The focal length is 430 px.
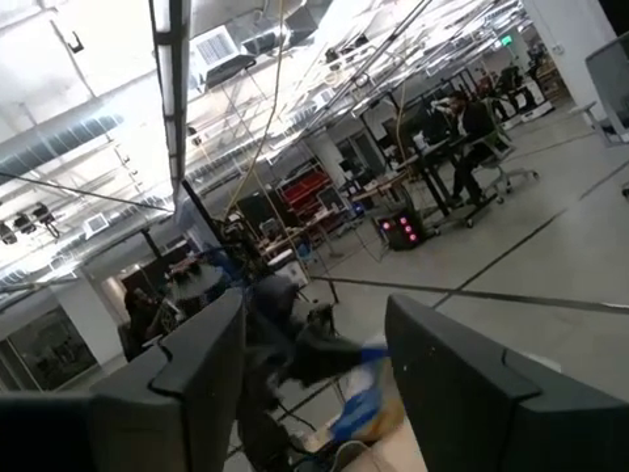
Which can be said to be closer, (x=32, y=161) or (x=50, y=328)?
(x=32, y=161)

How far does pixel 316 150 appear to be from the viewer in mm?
5265

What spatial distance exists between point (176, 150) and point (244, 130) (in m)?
1.618

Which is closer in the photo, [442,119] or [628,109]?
[628,109]

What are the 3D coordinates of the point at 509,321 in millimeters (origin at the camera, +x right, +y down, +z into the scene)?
(1215, 540, 2777)

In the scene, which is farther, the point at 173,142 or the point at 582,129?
the point at 582,129

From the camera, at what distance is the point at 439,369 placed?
8.1 centimetres

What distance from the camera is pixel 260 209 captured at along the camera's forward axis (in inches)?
201.27

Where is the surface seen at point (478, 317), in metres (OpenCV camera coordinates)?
(1.118, 0.562, 3.016)

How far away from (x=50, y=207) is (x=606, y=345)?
4950 mm

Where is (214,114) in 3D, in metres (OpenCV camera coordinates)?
(-1.168, -1.405, 4.857)

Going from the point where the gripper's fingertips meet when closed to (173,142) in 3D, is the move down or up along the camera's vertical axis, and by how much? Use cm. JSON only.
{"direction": "up", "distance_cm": 78.5}

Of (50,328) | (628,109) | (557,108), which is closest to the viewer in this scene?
(628,109)

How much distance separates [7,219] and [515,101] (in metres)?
6.100

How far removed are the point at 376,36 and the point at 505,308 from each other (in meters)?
3.534

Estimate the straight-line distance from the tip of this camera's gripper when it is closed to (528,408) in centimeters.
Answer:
5.8

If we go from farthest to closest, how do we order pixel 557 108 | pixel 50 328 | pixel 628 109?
pixel 557 108, pixel 50 328, pixel 628 109

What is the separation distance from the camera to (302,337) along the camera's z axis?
0.462 metres

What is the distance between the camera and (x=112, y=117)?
3.448 metres

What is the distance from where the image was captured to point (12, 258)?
4.282 meters

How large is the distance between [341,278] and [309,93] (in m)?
2.283

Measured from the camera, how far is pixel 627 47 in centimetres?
303.8

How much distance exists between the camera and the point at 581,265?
9.631ft

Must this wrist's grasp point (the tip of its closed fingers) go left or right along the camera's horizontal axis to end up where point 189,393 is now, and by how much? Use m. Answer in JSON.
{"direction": "left", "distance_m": 0.019}

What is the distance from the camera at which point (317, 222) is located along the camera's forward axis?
529.9 cm

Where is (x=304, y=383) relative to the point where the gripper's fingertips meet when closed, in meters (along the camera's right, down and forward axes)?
(-0.013, 0.141, 0.352)

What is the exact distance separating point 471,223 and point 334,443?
4.363 metres
